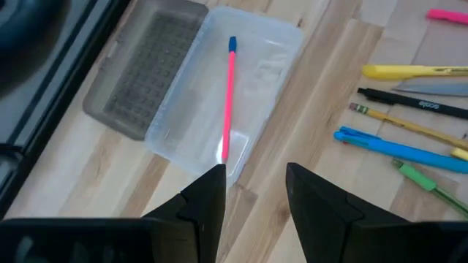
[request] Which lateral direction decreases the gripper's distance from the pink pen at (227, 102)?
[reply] left
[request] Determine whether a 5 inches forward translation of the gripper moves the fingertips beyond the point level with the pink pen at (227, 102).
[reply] nope
